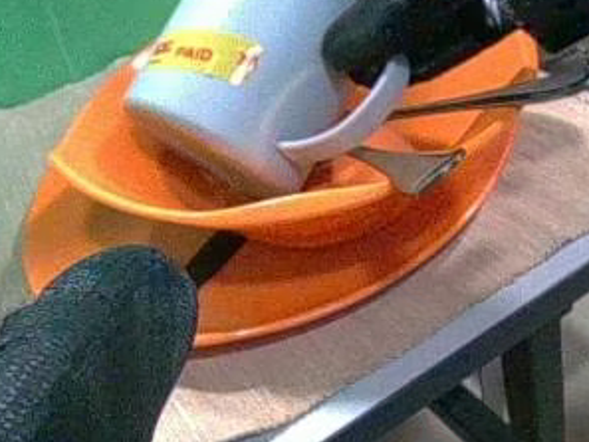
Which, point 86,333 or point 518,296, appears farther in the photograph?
point 518,296

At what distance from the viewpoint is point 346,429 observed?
26.9 centimetres

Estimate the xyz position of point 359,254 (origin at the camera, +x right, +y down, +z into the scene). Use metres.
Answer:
(0.025, 0.013, 0.301)

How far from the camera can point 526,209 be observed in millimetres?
320

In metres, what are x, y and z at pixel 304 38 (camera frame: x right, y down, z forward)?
(0.004, -0.065, 0.292)

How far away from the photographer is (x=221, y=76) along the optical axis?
29.0 cm

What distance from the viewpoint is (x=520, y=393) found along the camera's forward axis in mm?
414

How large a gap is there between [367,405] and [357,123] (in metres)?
0.10

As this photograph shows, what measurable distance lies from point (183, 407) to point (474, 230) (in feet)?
0.42

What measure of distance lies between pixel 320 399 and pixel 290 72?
0.12 m

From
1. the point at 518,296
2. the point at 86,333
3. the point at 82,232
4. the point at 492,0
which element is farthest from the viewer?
the point at 82,232

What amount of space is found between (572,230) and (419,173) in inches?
2.81

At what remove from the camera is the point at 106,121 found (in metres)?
0.33

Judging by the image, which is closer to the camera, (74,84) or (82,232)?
(82,232)

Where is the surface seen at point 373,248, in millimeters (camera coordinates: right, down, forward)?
(30, 10, 301)

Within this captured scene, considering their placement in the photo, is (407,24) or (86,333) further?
(407,24)

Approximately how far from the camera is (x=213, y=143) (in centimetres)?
29.1

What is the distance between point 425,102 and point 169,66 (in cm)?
9.4

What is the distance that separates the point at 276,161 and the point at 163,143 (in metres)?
0.05

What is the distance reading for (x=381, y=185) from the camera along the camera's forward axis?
27.3 cm

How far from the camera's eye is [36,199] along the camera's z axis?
364 mm

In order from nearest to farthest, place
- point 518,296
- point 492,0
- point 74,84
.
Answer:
point 492,0 < point 518,296 < point 74,84

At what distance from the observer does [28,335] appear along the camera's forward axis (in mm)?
75
